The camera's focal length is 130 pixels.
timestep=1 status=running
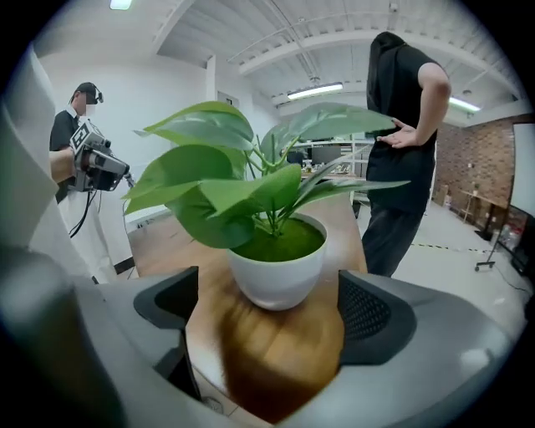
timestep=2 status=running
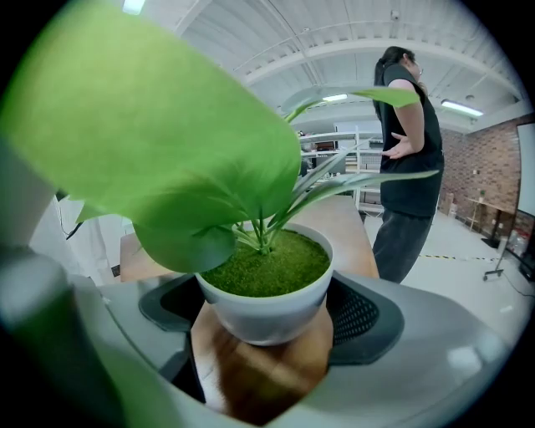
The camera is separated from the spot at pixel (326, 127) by 3.44m.
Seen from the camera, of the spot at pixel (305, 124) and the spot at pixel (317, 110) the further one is the spot at pixel (305, 124).
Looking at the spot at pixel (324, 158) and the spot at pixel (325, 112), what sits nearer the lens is the spot at pixel (324, 158).
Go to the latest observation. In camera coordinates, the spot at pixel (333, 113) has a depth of 2.70m.
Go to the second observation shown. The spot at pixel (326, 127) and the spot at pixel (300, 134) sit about 1.41m from each other.
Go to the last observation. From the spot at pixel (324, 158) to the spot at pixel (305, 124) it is 1.79m.
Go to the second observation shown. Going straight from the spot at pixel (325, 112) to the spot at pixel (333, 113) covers 0.26m.
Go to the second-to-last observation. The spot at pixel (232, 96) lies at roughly 1.68m from the camera.
